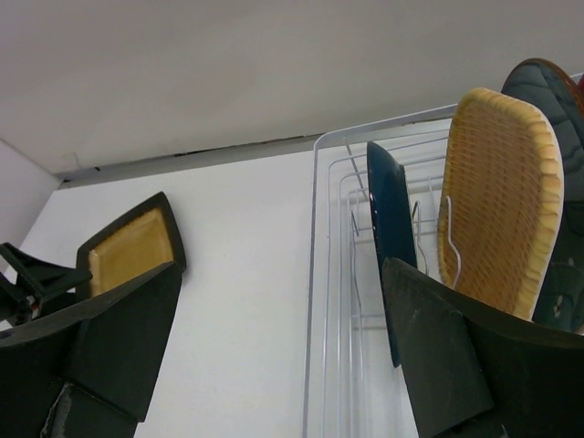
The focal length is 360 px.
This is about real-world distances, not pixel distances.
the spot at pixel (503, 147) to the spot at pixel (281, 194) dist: 35 centimeters.
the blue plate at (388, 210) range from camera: 29 centimeters.
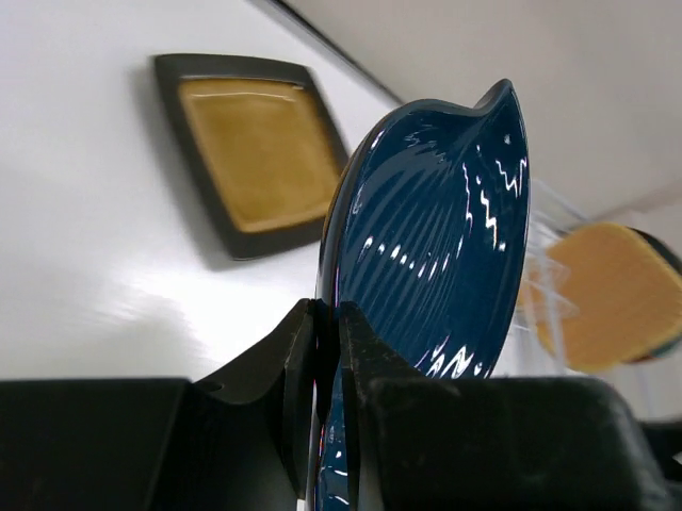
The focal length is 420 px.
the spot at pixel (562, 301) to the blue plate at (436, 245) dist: 53 centimeters.
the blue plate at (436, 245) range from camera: 20 centimeters.
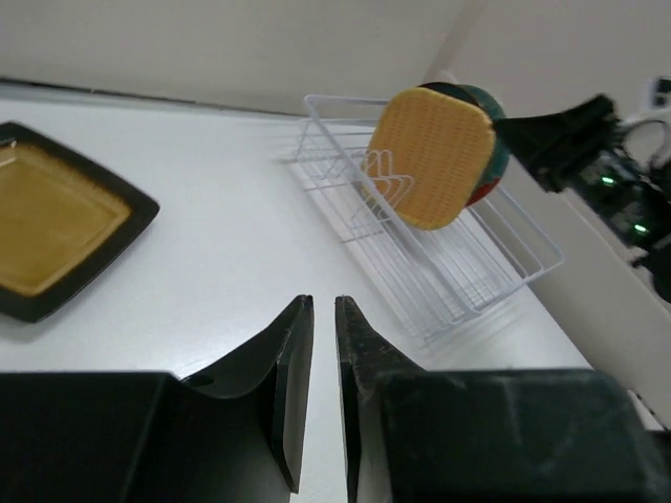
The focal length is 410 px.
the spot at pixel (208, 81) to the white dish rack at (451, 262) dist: 51 centimeters.
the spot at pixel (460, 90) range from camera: 62 centimeters.
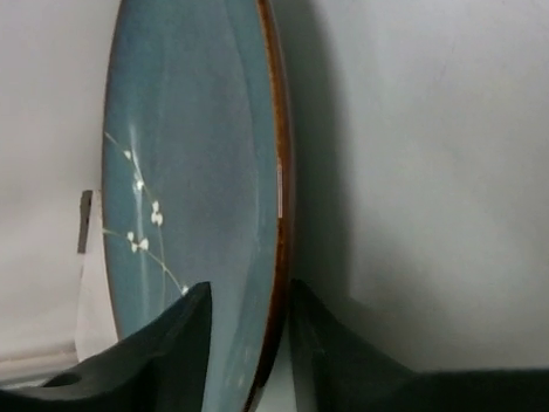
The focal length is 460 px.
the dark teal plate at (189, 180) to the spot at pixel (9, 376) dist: 53 centimeters.
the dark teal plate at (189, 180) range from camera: 21 centimeters.
